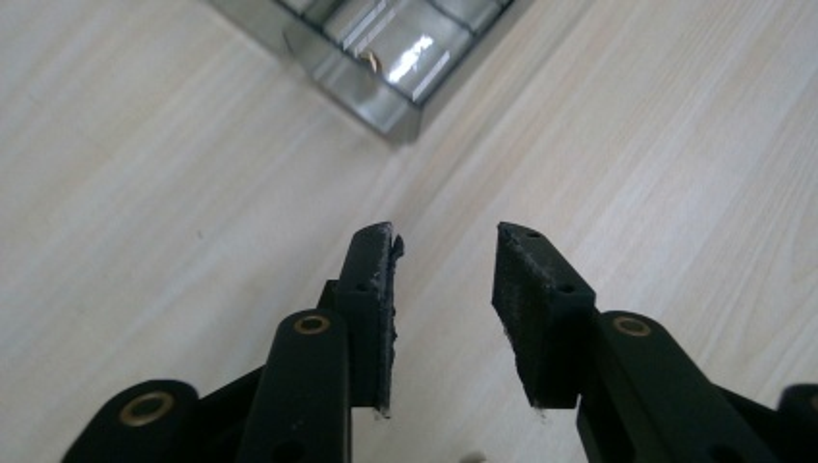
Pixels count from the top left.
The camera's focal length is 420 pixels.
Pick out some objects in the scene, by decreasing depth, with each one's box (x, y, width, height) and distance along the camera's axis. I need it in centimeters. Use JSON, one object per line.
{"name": "clear plastic organizer box", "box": [210, 0, 322, 145], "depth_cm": 17.8}
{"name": "small brass ring", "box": [357, 48, 25, 25], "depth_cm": 17.8}
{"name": "small brass ring", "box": [295, 314, 35, 22], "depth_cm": 9.0}
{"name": "small brass ring", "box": [614, 316, 38, 22], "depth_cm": 8.8}
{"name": "small brass ring", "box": [120, 392, 54, 34], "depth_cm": 7.0}

